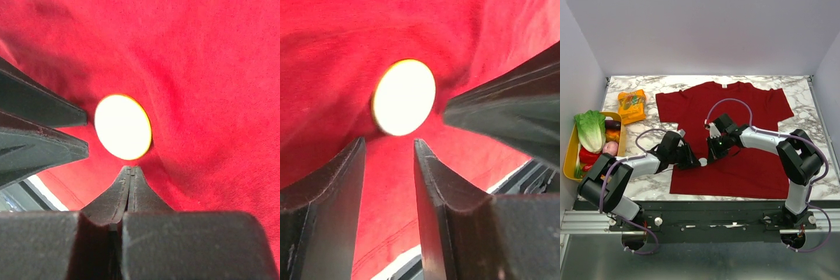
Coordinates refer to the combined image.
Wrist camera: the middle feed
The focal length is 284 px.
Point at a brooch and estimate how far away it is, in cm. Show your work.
Location: (403, 97)
Edge pixels: (386, 134), (422, 62)
Apparent span = √((422 − 386)² + (134 − 62)²) = 80 px
Physical span ≈ 4.4 cm
Distance = focal length × physical span / apparent span = 284 × 4.4 / 80 = 15.6 cm
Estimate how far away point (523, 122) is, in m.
0.144
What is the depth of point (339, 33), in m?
0.119
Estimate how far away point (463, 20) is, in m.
0.172
